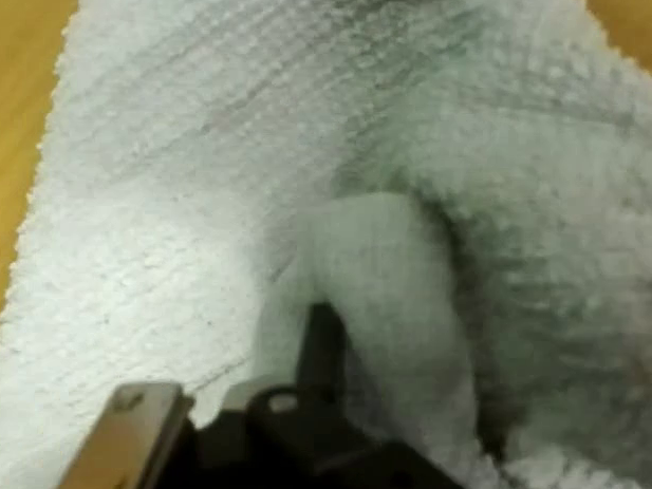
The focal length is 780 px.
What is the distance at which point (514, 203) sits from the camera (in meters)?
0.14

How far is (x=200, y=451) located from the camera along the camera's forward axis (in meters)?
0.11

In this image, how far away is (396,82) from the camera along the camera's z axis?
0.16 metres

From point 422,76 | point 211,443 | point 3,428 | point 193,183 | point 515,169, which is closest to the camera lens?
point 211,443

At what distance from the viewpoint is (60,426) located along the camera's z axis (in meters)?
0.21

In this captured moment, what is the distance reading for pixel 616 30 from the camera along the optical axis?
171mm

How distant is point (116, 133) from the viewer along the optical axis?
0.18 meters

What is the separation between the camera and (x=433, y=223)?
5.72 inches

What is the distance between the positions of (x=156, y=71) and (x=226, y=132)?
2.0 cm

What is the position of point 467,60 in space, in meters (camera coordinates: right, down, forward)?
(0.028, -0.036, 0.152)

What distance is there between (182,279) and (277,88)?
53 millimetres

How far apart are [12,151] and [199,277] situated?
0.218ft

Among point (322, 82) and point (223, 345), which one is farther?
point (223, 345)

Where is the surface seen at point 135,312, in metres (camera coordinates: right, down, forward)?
(-0.047, 0.017, 0.197)

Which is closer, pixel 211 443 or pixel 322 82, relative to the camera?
pixel 211 443

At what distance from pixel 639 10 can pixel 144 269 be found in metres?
0.13

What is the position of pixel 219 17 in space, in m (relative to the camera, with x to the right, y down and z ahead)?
(-0.022, -0.048, 0.169)

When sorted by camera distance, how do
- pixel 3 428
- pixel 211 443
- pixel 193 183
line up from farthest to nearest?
pixel 3 428 > pixel 193 183 > pixel 211 443

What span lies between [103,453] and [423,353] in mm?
58

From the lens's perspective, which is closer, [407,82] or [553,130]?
[553,130]

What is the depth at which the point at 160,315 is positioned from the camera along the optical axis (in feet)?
0.64

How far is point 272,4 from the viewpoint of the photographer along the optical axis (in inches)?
6.54

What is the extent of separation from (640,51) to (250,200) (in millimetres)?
96
